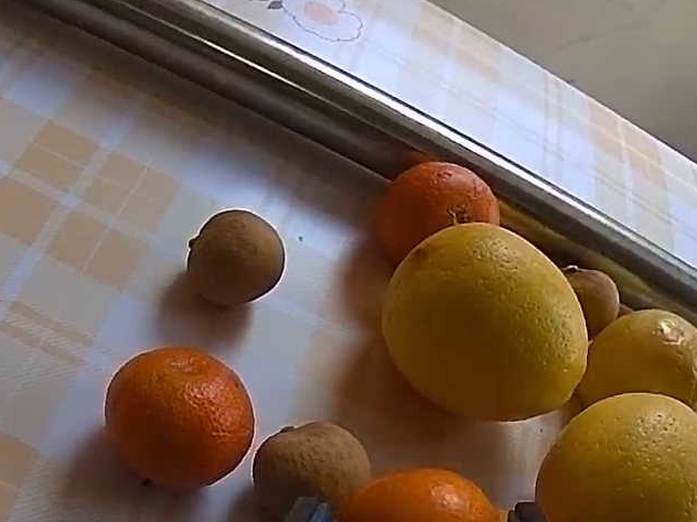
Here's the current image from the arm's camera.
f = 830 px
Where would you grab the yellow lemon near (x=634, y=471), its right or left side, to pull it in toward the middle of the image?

left

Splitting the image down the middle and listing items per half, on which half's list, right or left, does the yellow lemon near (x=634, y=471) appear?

right

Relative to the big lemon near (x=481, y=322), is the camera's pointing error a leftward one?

yes

